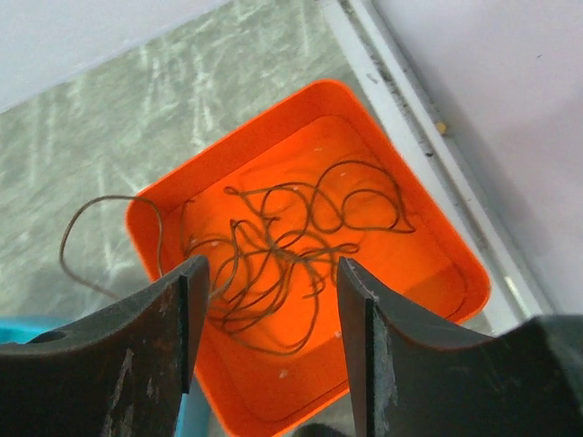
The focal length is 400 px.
How long is a straight line from the fingertips to the orange tray @ column 268, row 391 in inches? No need to be exact. Answer in a sentence. -> That's about 7 inches.
